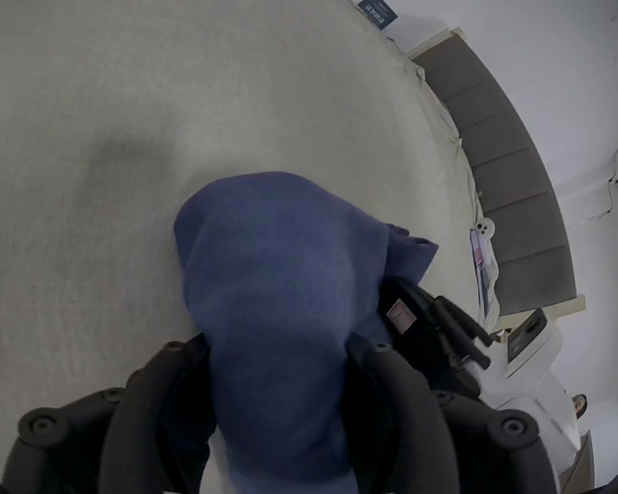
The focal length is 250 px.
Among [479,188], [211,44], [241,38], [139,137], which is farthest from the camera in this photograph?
[479,188]

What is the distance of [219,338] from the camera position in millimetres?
87

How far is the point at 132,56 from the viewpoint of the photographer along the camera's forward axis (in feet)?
0.28

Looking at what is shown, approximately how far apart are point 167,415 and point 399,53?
3.595 ft

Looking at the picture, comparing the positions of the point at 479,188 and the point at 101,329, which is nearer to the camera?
the point at 101,329

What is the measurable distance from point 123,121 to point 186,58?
0.223ft

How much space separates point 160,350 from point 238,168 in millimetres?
100

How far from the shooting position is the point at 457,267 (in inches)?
16.94

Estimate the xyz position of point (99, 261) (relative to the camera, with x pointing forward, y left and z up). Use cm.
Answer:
(7.2, 8.1, -0.7)

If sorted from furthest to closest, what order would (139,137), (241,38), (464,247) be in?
(464,247) → (241,38) → (139,137)

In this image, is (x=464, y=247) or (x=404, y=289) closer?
(x=404, y=289)

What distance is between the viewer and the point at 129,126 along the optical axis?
85 mm

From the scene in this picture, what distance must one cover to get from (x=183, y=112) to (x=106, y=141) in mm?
46

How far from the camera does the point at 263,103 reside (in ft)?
0.50

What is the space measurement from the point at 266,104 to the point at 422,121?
0.48 meters

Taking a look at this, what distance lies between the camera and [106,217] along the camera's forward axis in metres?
0.08

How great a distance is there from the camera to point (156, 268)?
0.295 ft

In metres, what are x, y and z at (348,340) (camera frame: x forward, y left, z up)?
(0.103, -0.018, -0.041)

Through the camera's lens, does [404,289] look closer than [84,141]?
No

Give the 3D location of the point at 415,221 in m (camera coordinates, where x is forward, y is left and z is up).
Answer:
(0.305, -0.141, 0.032)

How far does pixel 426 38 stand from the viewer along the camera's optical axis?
81.4cm

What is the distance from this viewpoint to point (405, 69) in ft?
1.99

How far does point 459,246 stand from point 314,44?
46.2 cm
